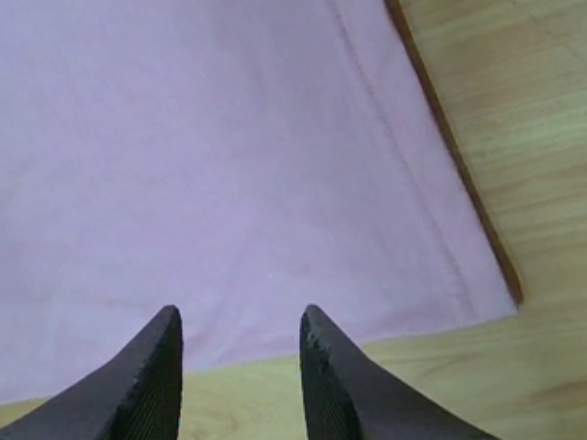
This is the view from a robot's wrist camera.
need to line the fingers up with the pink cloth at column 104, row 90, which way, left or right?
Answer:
Left.
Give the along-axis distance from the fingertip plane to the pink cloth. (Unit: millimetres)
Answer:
Around 148 millimeters.
